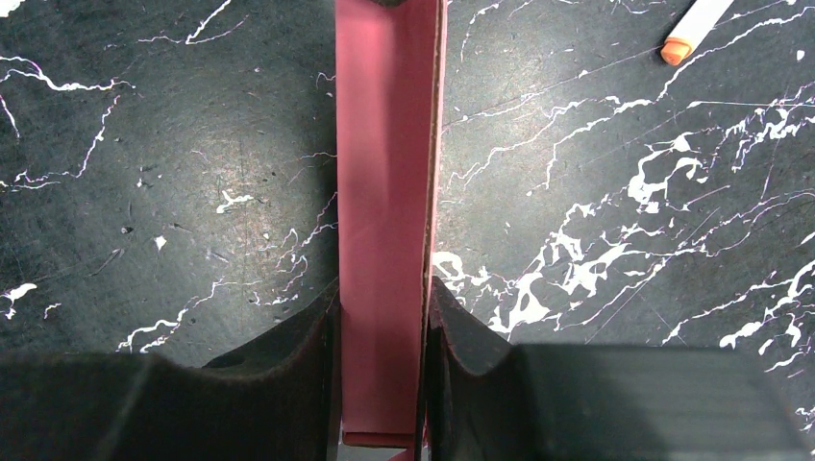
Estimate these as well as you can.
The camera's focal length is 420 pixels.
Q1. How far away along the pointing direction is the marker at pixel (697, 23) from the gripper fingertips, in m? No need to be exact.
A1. about 0.11 m

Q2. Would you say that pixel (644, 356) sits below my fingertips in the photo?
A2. yes

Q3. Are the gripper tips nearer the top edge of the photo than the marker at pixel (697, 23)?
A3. no

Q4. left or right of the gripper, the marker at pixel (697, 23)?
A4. right

